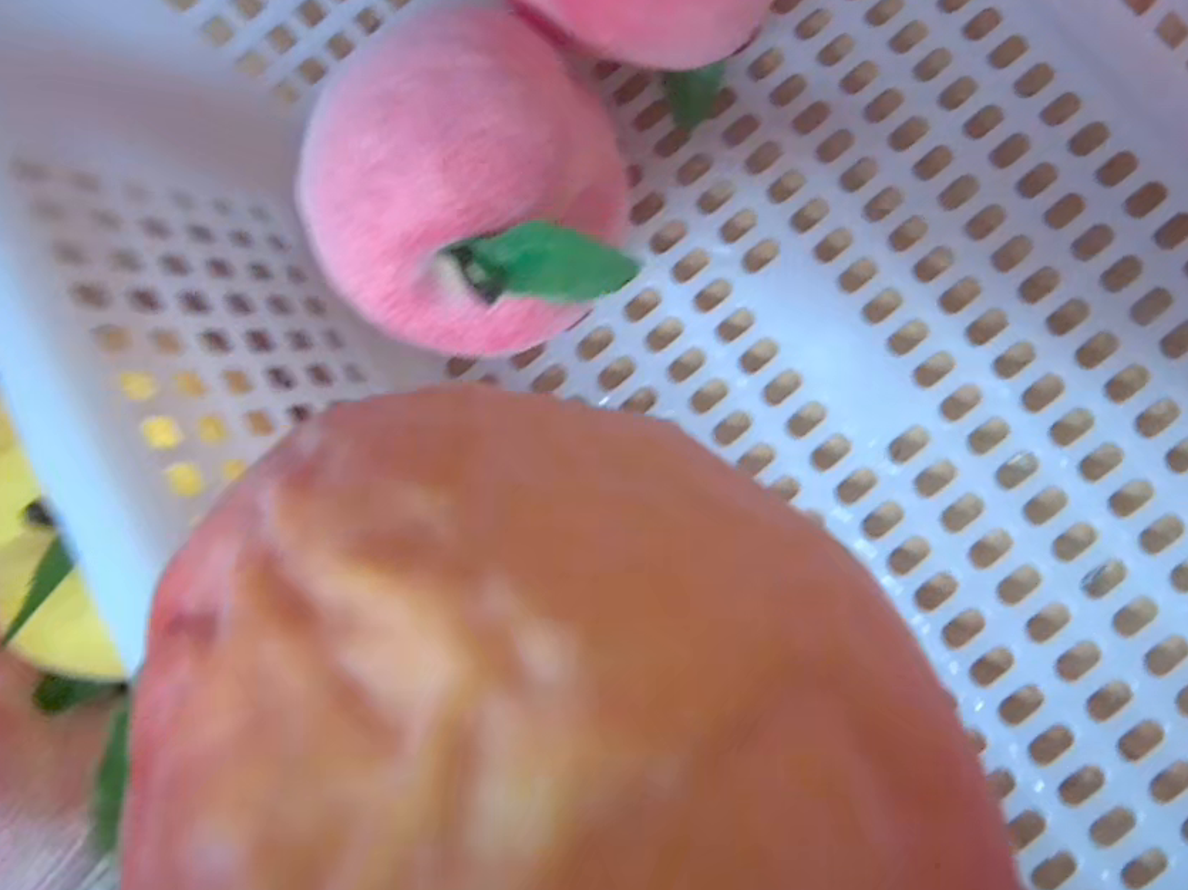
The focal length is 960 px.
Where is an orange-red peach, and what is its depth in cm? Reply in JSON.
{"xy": [566, 778], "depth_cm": 6.3}
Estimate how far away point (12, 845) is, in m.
0.214
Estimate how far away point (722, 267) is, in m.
0.251
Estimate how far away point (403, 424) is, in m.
0.081
